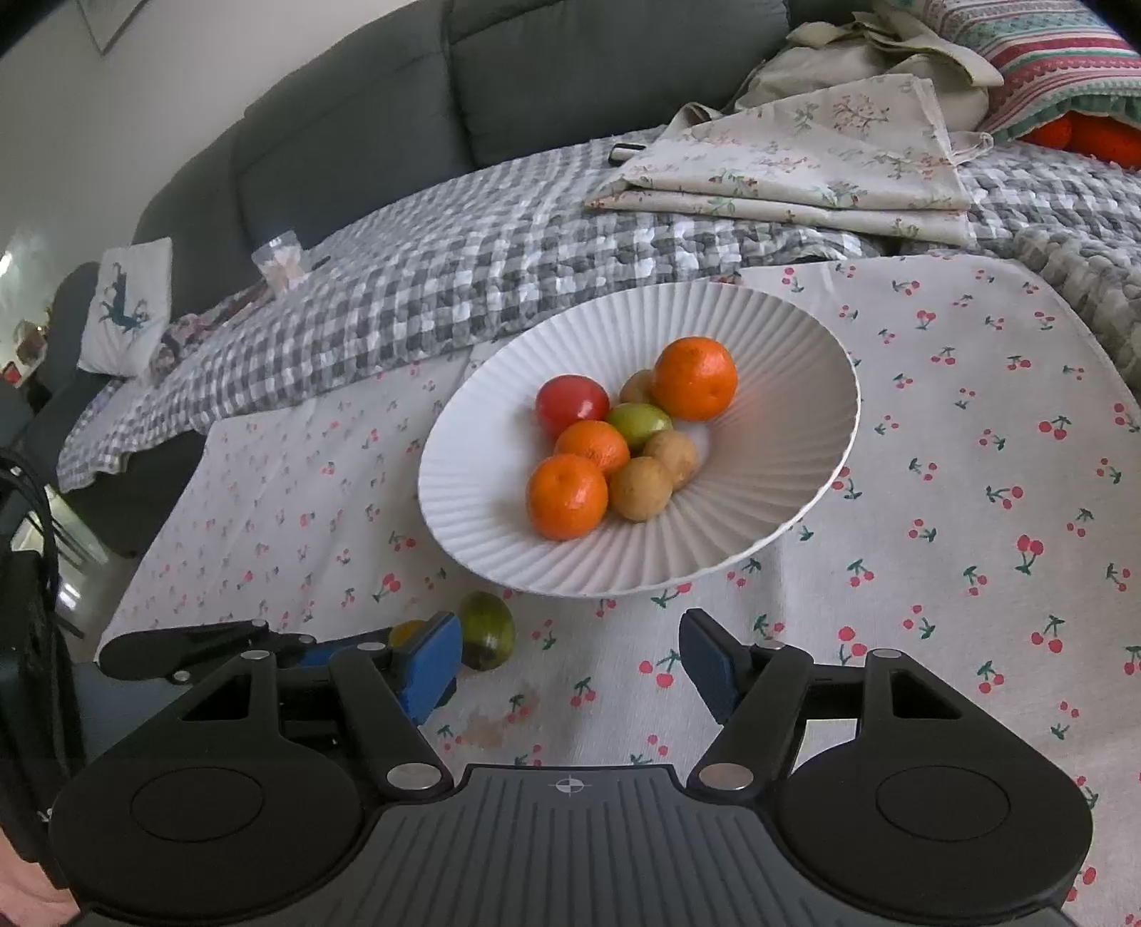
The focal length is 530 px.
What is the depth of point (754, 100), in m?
0.454
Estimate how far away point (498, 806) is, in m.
0.052
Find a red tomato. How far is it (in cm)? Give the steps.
Pixel: (571, 405)
Opposite edges: (537, 416), (602, 388)
Span in the image = √((602 - 537)² + (416 - 388)²) = 71 px
Physical span ≈ 3.6 cm
Depth = focal length · physical span / span in the image = 530 · 3.6 / 71 = 26.9 cm
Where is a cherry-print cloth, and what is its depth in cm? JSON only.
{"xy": [963, 500], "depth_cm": 18.0}
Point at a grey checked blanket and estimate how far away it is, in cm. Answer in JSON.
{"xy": [464, 272], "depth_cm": 41.6}
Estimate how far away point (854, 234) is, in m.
0.303
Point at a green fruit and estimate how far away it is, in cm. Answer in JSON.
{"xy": [487, 630], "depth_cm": 20.9}
